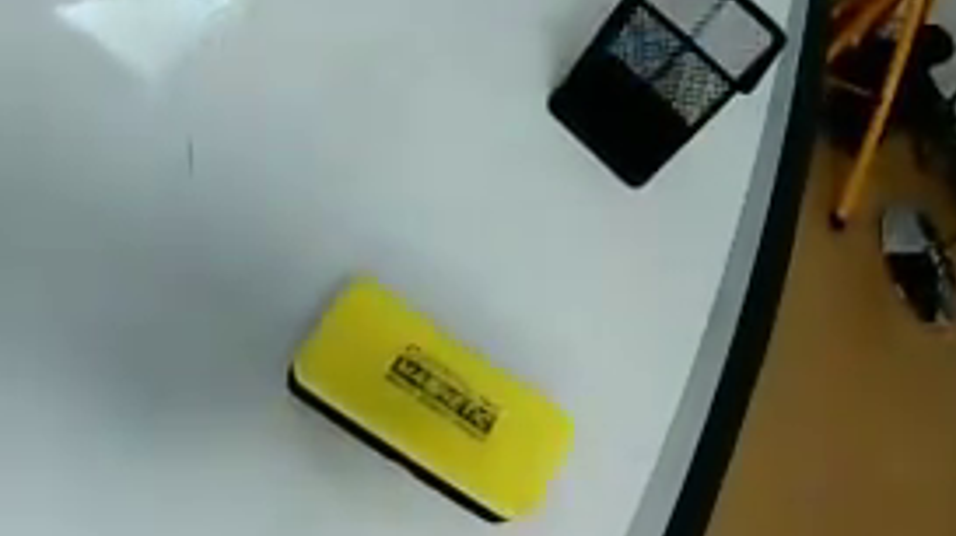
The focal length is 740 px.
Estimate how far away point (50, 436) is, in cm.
25.6
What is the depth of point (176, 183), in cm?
31.7
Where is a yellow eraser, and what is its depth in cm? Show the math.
Position in the image: (383, 369)
Edge pixels: (318, 327), (548, 481)
Size in the image = sqrt((548 - 318)^2 + (481 - 327)^2) = 277 px
Actual size: about 10.8 cm
Distance from the camera = focal length * actual size / size in the image = 740 * 10.8 / 277 = 28.9 cm
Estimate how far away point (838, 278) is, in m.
1.567
